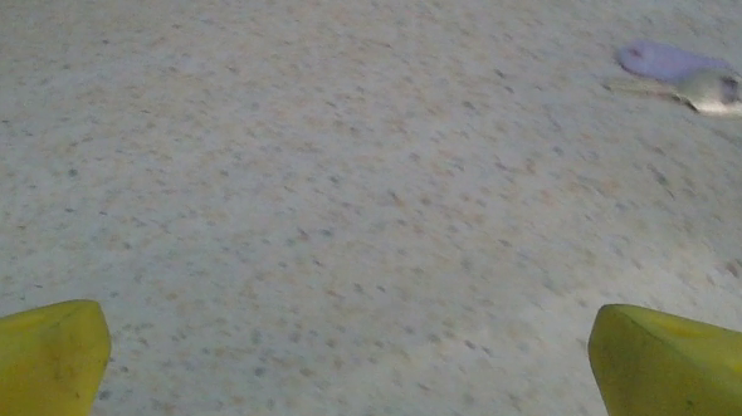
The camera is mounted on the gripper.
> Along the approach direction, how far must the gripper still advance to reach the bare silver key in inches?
5.5 in.
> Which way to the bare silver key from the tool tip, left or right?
Right.
